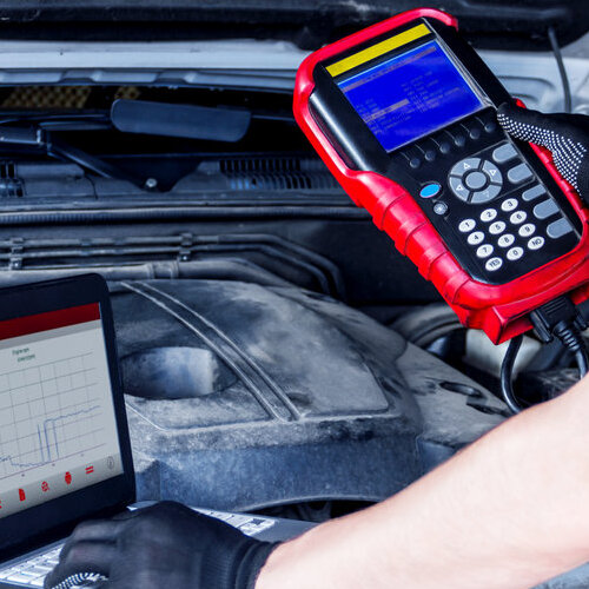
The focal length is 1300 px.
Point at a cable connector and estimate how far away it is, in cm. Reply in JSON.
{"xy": [557, 319], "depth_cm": 91.9}
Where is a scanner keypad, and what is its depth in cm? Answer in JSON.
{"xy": [490, 200], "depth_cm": 94.3}
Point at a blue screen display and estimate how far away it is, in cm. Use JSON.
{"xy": [410, 96], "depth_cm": 97.4}
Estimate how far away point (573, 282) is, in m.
0.92
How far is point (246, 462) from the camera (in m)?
0.89
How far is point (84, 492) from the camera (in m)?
0.82
